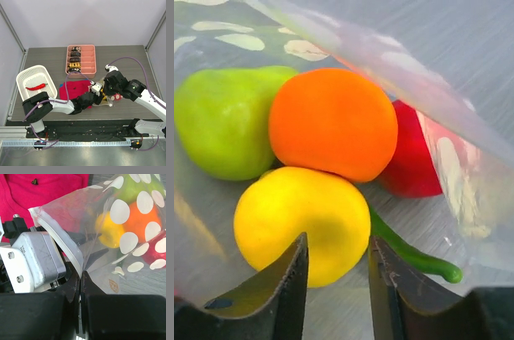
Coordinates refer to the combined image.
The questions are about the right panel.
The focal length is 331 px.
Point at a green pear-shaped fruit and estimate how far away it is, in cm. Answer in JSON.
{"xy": [222, 118], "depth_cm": 19.8}
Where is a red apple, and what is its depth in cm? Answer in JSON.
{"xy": [416, 159], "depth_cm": 21.8}
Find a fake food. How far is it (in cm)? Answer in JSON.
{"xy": [332, 122], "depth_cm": 17.9}
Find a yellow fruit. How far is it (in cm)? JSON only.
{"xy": [297, 222], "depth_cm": 17.1}
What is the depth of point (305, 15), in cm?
32.7
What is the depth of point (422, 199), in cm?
26.9
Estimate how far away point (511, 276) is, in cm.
25.7
